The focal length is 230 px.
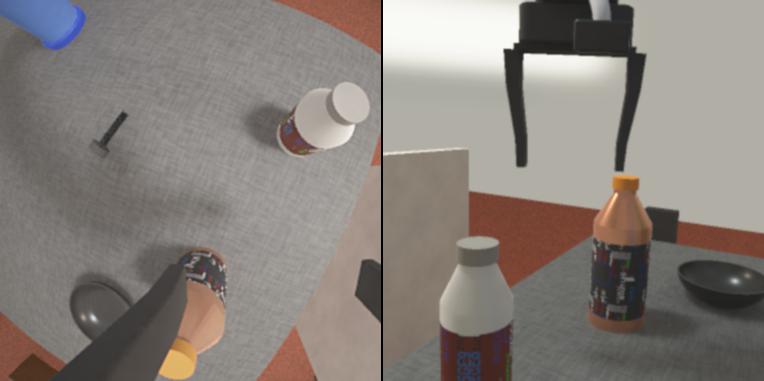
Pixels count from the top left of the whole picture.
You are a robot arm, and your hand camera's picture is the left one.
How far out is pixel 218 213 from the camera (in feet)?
0.93

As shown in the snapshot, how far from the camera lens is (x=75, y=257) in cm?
32.7

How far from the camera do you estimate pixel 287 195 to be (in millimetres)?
268

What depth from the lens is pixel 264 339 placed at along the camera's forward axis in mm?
281

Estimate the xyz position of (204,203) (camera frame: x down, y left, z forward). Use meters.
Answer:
(0.016, -0.018, 0.286)

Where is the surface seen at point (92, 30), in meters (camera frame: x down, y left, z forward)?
(-0.268, 0.176, 0.307)

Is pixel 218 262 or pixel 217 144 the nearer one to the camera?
pixel 218 262

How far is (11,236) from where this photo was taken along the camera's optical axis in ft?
1.17

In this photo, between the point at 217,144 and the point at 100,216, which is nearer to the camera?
the point at 217,144

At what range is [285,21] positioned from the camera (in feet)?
0.83

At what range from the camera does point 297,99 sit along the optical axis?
10.20 inches

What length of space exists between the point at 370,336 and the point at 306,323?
15.46 inches

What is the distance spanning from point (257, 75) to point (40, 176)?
1.179ft

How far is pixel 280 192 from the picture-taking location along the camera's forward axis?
26.9cm

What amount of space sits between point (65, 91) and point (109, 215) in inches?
8.41

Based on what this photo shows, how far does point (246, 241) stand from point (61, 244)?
0.943ft
